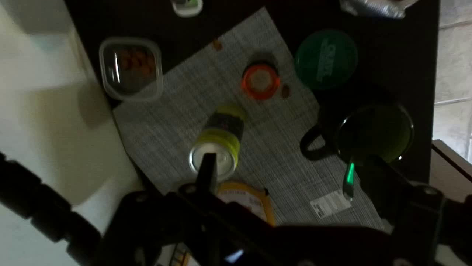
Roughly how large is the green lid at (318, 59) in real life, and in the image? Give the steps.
True span ≈ 8.6 cm
Opposite edges: (294, 59), (357, 59)
Span in the image = 357 − 294 = 63 px
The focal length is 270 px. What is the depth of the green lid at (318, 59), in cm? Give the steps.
Distance = focal length × true span ÷ span in the image = 270 × 8.6 ÷ 63 = 36.9 cm
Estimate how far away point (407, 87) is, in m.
0.390
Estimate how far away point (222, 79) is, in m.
0.414
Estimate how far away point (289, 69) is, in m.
0.396
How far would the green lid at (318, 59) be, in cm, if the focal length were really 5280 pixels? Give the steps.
Distance = focal length × true span ÷ span in the image = 5280 × 8.6 ÷ 63 = 720.8 cm
